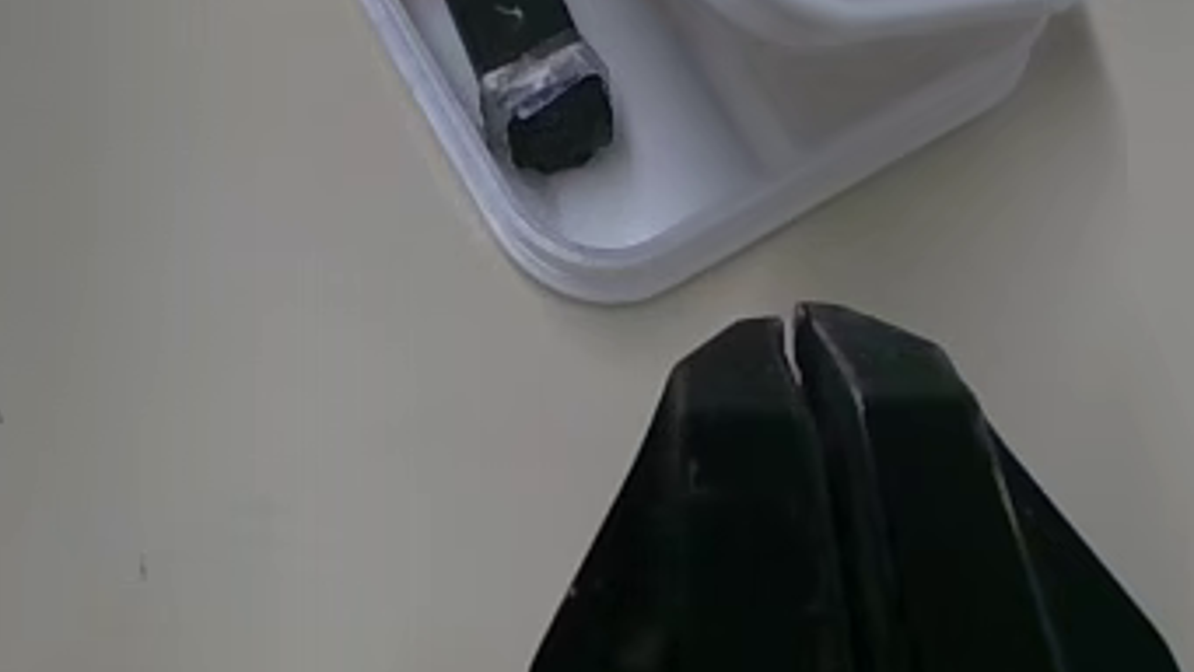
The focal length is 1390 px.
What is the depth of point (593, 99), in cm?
18.4
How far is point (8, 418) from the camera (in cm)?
18.4
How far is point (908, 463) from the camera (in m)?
0.072
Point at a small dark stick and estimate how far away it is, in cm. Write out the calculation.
Position in the image: (523, 26)
Opposite edges: (466, 51), (573, 17)
Span in the image = sqrt((573 - 466)**2 + (51 - 17)**2) = 112 px
Real span ~ 1.5 cm
Distance = focal length * real span / span in the image = 1390 * 1.5 / 112 = 18.6 cm
